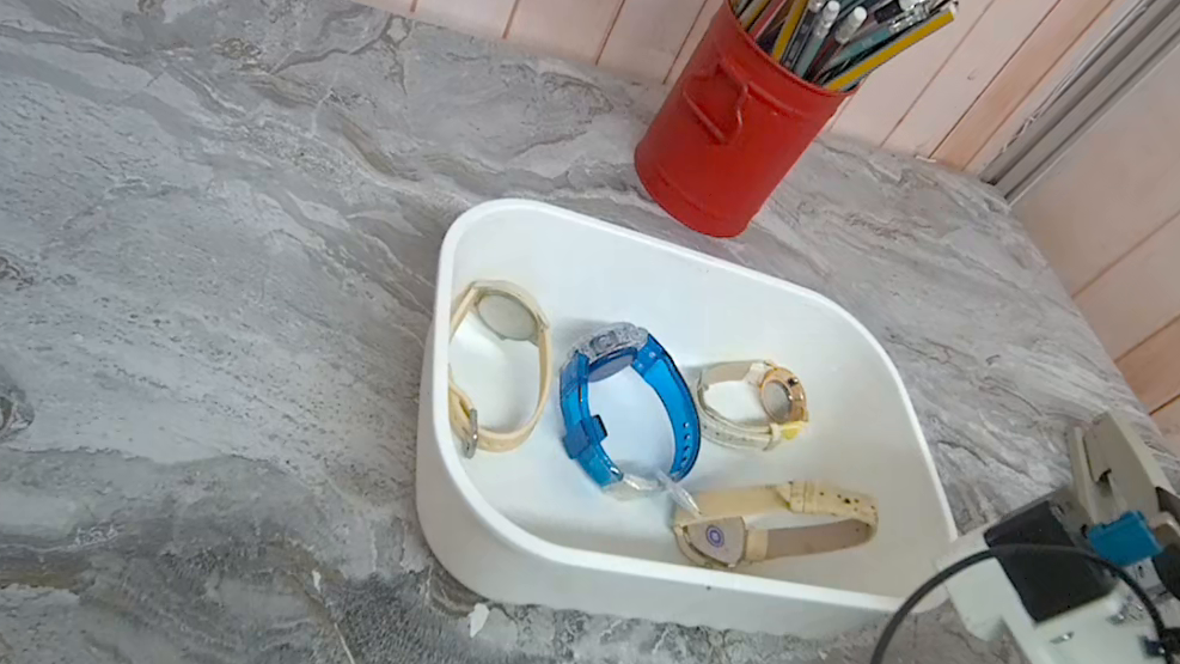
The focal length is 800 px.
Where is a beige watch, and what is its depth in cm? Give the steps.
Pixel: (774, 382)
Opposite edges: (749, 362), (752, 449)
Size in pixels = sqrt((752 - 749)^2 + (449 - 362)^2) = 87 px
Real size ≈ 4.5 cm
Distance from the camera = focal length * real size / size in pixels = 800 * 4.5 / 87 = 41.4 cm
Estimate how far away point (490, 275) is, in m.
0.365
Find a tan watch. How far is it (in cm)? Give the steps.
Pixel: (719, 531)
Opposite edges: (675, 532), (877, 513)
Size in pixels = sqrt((877 - 675)^2 + (532 - 513)^2) = 203 px
Real size ≈ 8.7 cm
Distance from the camera = focal length * real size / size in pixels = 800 * 8.7 / 203 = 34.3 cm
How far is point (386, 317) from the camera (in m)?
0.370
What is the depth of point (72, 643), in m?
0.247
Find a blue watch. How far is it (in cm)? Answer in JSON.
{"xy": [623, 347], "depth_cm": 37.1}
